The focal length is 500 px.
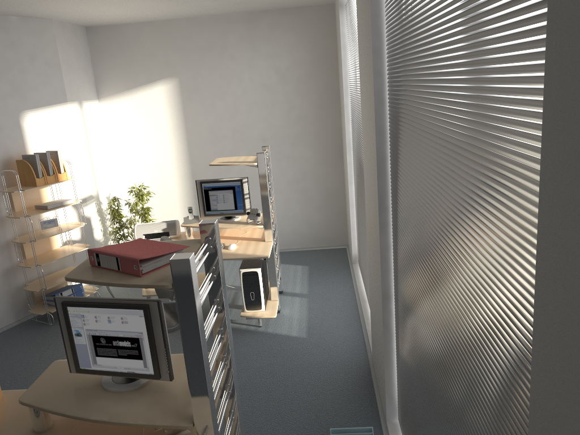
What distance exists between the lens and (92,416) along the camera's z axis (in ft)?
6.71

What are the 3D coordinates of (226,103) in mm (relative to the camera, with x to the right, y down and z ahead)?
(-780, -1403, 6206)

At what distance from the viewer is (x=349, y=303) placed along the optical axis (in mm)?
4937

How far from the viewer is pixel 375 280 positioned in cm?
325

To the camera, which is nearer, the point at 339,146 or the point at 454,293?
the point at 454,293

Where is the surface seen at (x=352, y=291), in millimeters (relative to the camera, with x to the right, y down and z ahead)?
(650, 768, 5216)

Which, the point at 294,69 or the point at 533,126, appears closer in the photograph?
the point at 533,126

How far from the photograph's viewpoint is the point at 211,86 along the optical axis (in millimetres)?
6161

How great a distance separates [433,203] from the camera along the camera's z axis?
5.61 ft

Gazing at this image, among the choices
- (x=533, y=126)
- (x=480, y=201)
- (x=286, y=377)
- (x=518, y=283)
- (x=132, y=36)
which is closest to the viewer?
(x=533, y=126)

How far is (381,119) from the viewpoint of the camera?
265 cm

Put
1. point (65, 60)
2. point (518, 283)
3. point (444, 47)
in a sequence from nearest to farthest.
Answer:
point (518, 283) → point (444, 47) → point (65, 60)

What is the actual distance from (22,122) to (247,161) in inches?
94.3

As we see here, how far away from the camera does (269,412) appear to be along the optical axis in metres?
3.40

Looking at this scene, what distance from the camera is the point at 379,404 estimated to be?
335 cm

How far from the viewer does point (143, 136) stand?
636cm

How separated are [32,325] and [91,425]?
3.29 meters

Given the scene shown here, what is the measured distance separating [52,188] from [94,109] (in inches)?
50.1

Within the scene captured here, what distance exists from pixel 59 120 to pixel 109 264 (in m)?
4.06

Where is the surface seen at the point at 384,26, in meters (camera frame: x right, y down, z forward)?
(0.48, -0.96, 2.53)

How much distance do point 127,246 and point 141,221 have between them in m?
4.19

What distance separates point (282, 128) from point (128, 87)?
6.46 feet

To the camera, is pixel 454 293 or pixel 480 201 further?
pixel 454 293
